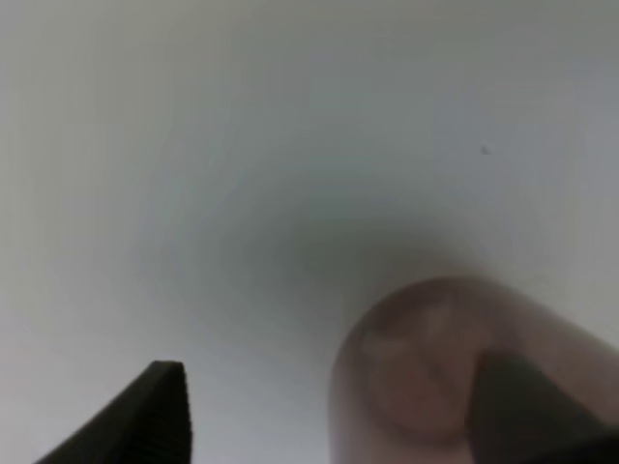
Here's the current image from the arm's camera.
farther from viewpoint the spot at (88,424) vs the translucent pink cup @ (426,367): the translucent pink cup @ (426,367)
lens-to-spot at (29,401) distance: 16.0 cm
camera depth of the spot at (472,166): 15.4 cm
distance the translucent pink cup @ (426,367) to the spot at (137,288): 8.1 cm
